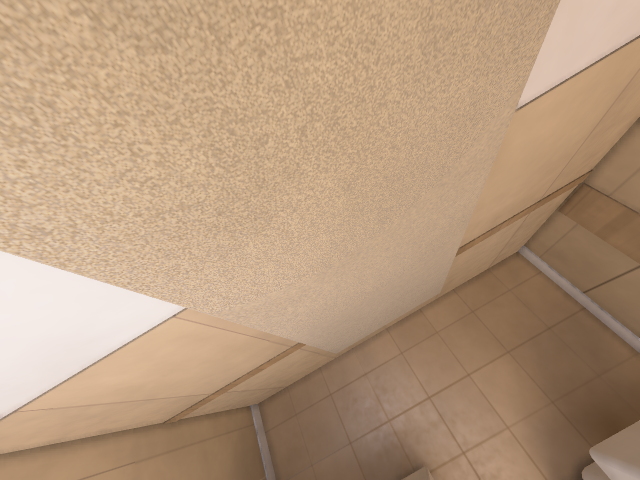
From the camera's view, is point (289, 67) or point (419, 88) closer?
point (289, 67)

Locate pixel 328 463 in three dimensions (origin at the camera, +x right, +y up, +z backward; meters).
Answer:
(0.056, -1.468, -1.544)

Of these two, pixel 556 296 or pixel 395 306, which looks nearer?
pixel 395 306

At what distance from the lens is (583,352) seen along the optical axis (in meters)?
1.428

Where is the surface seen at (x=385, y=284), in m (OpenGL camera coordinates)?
(0.260, -0.176, -0.932)

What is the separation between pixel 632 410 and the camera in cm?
126.4

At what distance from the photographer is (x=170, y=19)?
0.639 feet

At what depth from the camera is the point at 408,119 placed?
1.236ft

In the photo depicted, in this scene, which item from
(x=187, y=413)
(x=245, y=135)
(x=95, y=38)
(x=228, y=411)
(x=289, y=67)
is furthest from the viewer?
(x=228, y=411)

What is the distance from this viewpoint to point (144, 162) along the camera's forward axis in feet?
0.862

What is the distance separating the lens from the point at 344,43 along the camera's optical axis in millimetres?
261

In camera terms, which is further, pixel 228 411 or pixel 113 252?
pixel 228 411

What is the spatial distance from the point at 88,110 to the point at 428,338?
6.499 feet

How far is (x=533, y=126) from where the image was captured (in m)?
0.612

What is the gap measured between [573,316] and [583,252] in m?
0.476

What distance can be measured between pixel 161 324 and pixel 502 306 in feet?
6.625

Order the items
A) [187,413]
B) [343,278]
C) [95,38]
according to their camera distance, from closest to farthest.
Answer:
[95,38] → [343,278] → [187,413]

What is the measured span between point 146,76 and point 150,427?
1464 mm

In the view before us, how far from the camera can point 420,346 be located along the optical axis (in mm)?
1699

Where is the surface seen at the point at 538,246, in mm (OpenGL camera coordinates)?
(1499, -45, -1613)

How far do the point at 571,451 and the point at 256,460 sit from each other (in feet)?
5.948

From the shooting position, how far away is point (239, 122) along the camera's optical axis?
0.274 metres

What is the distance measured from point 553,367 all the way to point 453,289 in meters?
0.676
